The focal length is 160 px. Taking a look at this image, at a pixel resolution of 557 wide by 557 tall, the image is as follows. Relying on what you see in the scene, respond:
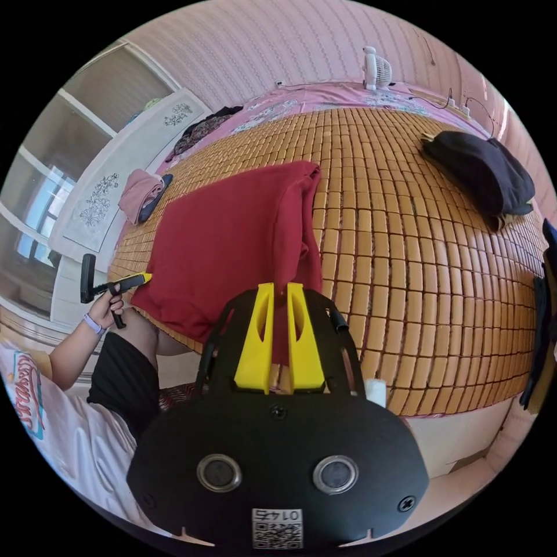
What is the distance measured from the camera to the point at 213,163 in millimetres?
462

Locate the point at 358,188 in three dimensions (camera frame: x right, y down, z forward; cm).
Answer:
(13.2, -16.0, 22.7)

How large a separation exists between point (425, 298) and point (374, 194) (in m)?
0.17

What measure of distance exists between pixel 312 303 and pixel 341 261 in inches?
5.22

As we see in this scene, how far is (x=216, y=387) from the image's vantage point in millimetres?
55

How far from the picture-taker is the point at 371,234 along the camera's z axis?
201mm

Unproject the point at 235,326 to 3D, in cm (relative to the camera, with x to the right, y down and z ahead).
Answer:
(-2.3, 2.2, 8.2)

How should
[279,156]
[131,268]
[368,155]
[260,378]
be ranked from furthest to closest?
[131,268], [279,156], [368,155], [260,378]

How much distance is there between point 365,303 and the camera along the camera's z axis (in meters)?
0.18

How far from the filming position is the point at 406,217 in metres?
0.19

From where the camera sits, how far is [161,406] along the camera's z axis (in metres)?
0.28

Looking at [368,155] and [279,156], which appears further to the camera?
[279,156]

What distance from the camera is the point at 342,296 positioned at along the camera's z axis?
0.19 metres

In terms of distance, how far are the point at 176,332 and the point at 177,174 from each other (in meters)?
0.76

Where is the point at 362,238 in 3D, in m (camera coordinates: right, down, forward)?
(0.114, -0.064, 0.204)

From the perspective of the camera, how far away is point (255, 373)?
0.202ft

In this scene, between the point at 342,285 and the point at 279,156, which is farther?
the point at 279,156

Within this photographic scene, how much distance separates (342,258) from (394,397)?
0.624 ft

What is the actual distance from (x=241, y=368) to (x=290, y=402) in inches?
1.04

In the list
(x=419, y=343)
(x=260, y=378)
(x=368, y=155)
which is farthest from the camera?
(x=368, y=155)

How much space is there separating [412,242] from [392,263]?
47mm

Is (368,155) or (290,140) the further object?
(290,140)

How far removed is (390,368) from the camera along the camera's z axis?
151 millimetres
